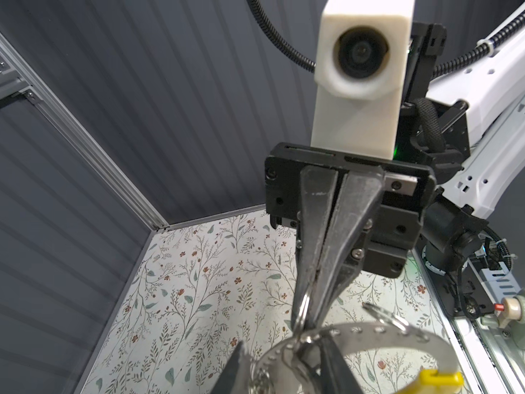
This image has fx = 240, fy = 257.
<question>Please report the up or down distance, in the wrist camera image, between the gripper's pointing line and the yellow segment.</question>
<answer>Looks like 0.7 centimeters down.</answer>
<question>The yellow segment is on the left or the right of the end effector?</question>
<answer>Right!</answer>
